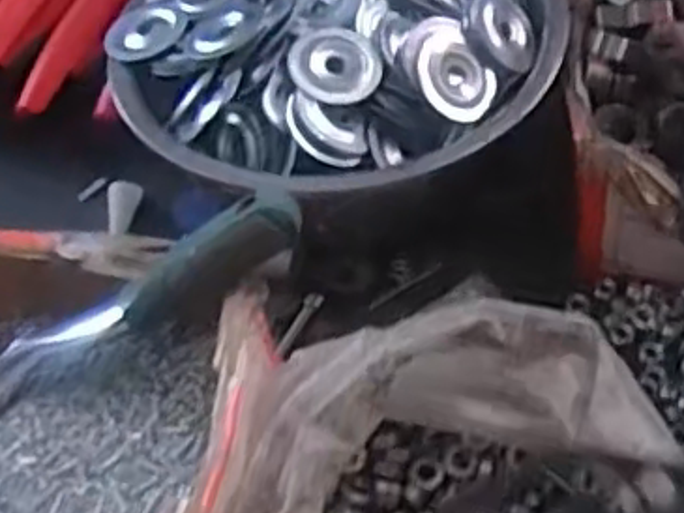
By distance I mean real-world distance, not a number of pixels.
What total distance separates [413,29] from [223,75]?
0.08m

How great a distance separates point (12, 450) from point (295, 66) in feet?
0.56

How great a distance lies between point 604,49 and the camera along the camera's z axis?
397 mm

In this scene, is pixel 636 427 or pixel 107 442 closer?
pixel 636 427

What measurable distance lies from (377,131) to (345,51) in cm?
3.4

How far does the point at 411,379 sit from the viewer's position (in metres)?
0.34

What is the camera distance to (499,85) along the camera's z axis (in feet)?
1.34

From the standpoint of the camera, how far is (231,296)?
352 millimetres

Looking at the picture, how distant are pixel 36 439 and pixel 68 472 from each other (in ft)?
0.06

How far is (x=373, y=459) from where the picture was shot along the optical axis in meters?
0.35

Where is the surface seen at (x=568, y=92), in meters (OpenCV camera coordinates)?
(0.087, -0.063, 0.401)

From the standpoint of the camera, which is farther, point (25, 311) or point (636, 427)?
point (25, 311)

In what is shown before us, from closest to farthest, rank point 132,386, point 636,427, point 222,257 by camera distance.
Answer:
point 636,427 < point 222,257 < point 132,386

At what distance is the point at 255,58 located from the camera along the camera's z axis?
1.343 feet

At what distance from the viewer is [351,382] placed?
1.004 feet

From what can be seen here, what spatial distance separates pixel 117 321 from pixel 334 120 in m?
0.11

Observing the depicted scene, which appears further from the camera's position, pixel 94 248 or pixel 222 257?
pixel 94 248

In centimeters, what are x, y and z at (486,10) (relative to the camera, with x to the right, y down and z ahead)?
(5.7, -9.8, 41.4)

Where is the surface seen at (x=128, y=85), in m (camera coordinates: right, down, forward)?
(-0.085, -0.069, 0.427)

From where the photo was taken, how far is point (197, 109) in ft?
1.36

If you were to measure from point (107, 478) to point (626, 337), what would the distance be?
198mm

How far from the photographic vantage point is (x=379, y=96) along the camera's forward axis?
0.40 metres

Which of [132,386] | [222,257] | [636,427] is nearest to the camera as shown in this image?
[636,427]
